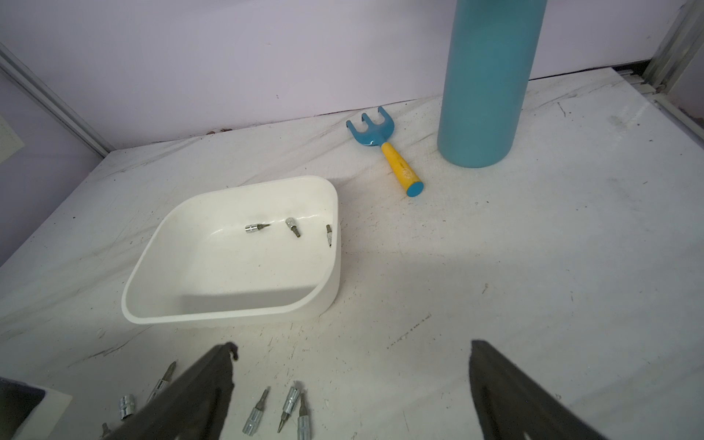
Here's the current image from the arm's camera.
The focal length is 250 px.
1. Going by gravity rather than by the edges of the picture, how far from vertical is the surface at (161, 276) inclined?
7°
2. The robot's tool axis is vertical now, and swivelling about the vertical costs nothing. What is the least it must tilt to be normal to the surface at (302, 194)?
80°
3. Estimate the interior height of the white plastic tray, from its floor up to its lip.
6.3 centimeters
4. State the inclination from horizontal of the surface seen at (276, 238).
2°
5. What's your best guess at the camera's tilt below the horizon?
51°
